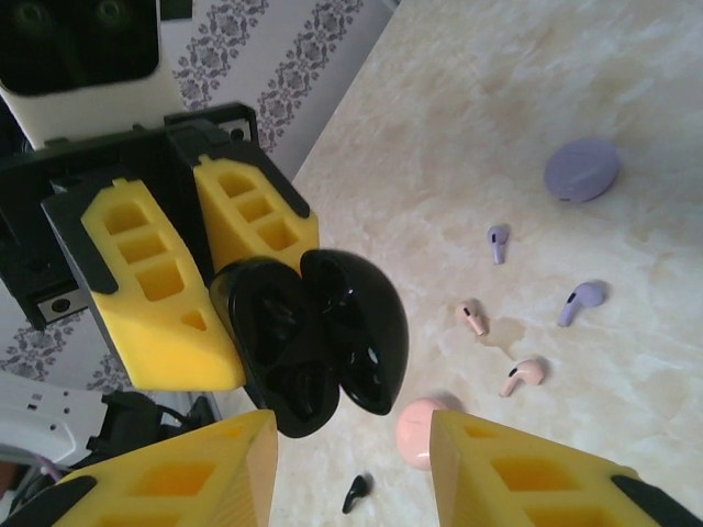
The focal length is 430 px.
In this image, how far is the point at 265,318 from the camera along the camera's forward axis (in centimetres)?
10.4

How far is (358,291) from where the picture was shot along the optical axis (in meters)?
0.099

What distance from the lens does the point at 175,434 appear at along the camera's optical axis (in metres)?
0.519

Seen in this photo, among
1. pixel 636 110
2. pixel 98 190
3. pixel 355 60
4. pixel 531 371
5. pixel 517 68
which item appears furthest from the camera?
pixel 355 60

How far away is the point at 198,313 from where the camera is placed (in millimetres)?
107

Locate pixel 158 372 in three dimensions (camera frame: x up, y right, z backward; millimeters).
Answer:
(-27, -49, -110)

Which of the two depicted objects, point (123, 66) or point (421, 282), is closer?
point (123, 66)

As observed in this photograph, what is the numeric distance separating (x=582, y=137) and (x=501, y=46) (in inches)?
8.34

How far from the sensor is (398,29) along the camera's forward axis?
27.37 inches

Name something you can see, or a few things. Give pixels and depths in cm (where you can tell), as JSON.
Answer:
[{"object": "open case", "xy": [312, 331], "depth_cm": 10.6}, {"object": "closed lilac case", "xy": [581, 169], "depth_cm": 29.8}, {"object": "closed round pink case", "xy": [424, 433]}]

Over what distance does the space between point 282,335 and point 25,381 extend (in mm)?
469

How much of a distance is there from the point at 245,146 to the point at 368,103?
1.800 feet

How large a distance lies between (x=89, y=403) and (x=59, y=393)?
0.030 m

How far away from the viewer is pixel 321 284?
107mm

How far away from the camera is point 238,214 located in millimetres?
129

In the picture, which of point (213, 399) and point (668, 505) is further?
point (213, 399)

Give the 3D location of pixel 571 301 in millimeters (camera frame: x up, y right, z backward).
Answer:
(-21, 138, -269)

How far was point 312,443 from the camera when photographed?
1.348ft
